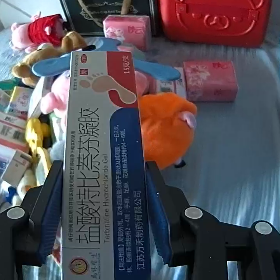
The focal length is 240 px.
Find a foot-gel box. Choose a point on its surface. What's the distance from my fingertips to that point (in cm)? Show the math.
Where the fingertips would meet: pixel (107, 171), depth: about 12.9 cm
Foot-gel box: pixel (104, 162), depth: about 11.1 cm
Ahead = object depth - fingertip depth = 11.1 - 12.9 = -1.8 cm
Right of the fingertips: about -0.1 cm
Down from the fingertips: about -1.0 cm
Straight-line distance = sqrt(ahead^2 + right^2 + down^2) = sqrt((-1.8)^2 + (-0.1)^2 + (-1.0)^2) = 2.1 cm
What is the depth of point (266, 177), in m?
0.37
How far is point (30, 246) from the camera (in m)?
0.07
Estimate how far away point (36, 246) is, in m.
0.07
